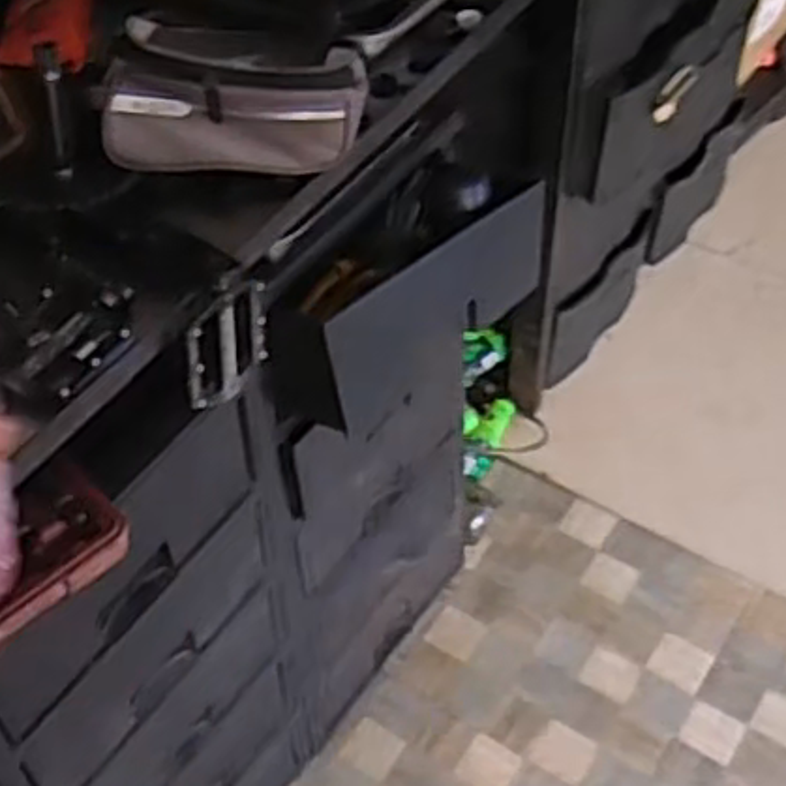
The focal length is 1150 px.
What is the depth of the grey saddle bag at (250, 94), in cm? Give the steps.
Edges: (102, 82), (362, 120)
Real span ≈ 21.6 cm
Span in pixels = √((362 − 102)² + (120 − 82)²) = 263 px
Distance = focal length × real span / span in pixels = 1150 × 21.6 / 263 = 94.4 cm
